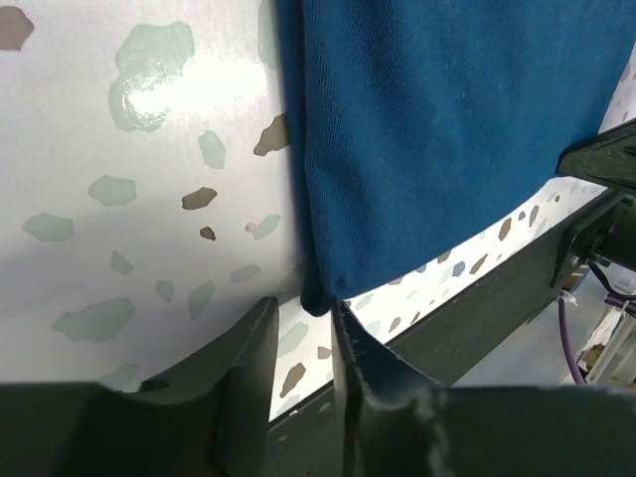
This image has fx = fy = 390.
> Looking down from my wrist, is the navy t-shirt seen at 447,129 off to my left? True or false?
false
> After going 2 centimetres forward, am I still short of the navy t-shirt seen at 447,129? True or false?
true
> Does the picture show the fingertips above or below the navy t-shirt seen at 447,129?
below
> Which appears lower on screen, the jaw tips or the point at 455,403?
the point at 455,403
